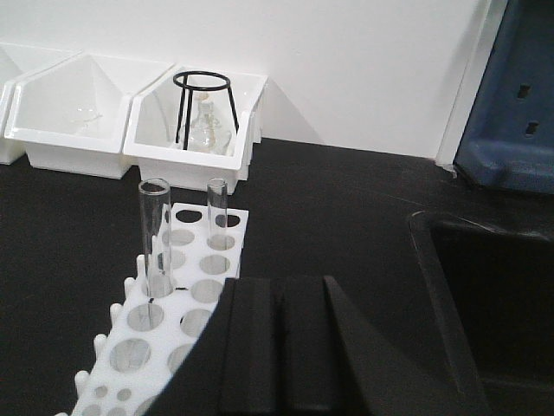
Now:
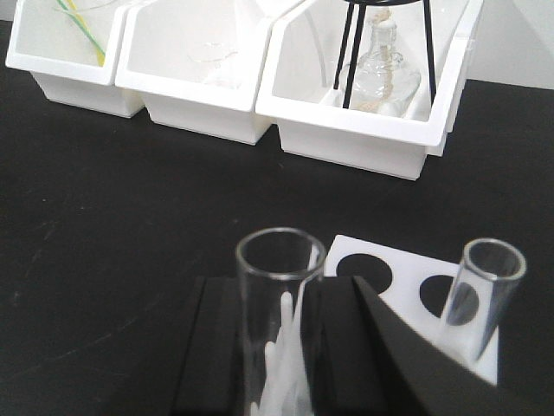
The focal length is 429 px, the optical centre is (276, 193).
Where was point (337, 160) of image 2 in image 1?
[181, 185]
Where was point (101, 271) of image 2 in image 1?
[15, 261]
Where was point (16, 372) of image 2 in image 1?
out of view
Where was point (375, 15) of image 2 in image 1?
[199, 96]
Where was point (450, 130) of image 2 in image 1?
[249, 163]
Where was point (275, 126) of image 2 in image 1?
[135, 166]
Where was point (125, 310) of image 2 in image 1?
[41, 279]
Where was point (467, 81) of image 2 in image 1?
[262, 138]
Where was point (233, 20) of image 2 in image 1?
[93, 93]
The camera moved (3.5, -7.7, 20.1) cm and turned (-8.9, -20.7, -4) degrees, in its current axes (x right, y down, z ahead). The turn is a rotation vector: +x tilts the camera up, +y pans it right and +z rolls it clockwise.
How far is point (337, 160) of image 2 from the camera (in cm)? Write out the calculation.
Same point in image 1: (181, 185)
Lens distortion: small
Corrected for the turn = (181, 185) rotated by (8.9, 20.7, 4) degrees = (341, 116)
Shift in y = 116 - 160 = -44 px
Pixels from centre = 116 - 193 = -77 px
Depth = (focal length * move down - pixels from centre * move ahead) / shift = (429 * (-7.7) - (-77) * 20.1) / (-44) = (-3303.3 - (-1547.7)) / (-44) = -1755.6 / (-44) = 39.9 cm
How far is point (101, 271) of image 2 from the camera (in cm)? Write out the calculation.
Same point in image 1: (15, 261)
Lens distortion: small
Corrected for the turn = (15, 261) rotated by (8.9, 20.7, 4) degrees = (196, 178)
Shift in x = 196 - 101 = 95 px
Pixels from centre = 196 - 276 = -80 px
Depth = (focal length * move right - pixels from centre * move ahead) / shift = (429 * 3.5 - (-80) * 20.1) / 95 = (1501.5 - (-1608)) / 95 = 3109.5 / 95 = 32.7 cm
